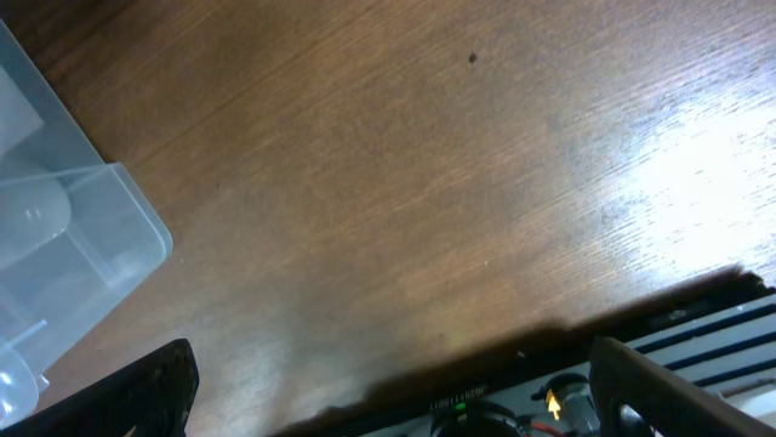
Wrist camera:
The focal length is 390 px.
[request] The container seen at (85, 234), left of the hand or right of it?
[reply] Confirmed: left.
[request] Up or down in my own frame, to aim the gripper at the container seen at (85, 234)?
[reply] It's down in the gripper's frame.
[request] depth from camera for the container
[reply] It's roughly 290 millimetres from the lens.
